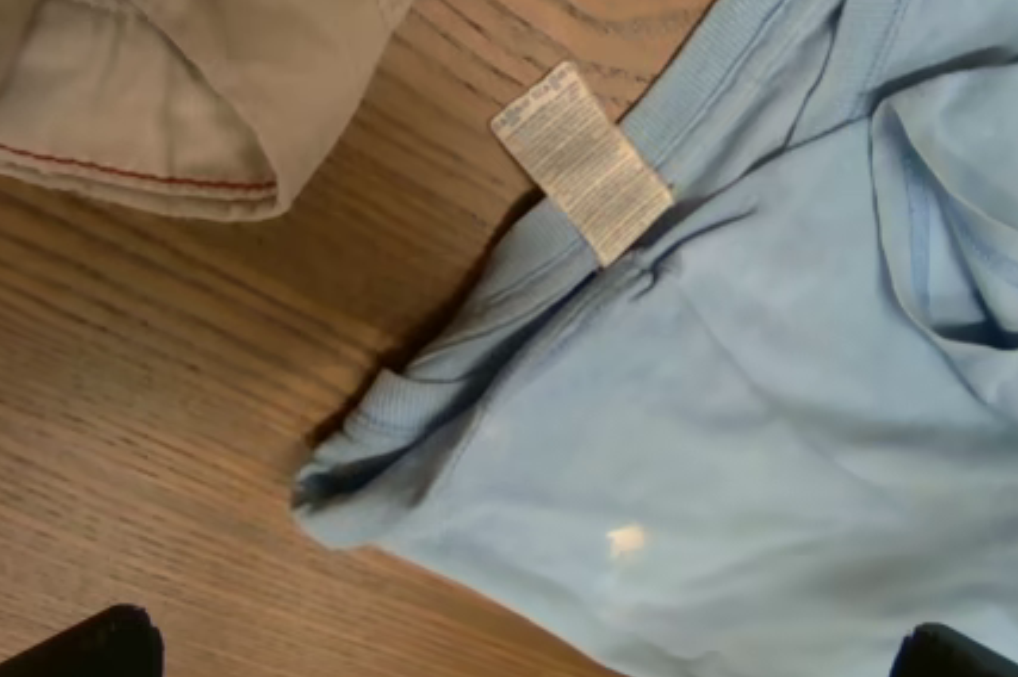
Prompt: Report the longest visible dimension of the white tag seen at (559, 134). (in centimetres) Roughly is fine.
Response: 5 centimetres.

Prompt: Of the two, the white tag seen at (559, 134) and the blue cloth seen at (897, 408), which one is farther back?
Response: The blue cloth.

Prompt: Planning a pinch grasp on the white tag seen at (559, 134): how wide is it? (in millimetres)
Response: 25 millimetres.

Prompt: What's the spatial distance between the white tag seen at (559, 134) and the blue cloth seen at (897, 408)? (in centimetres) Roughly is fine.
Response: 14 centimetres.

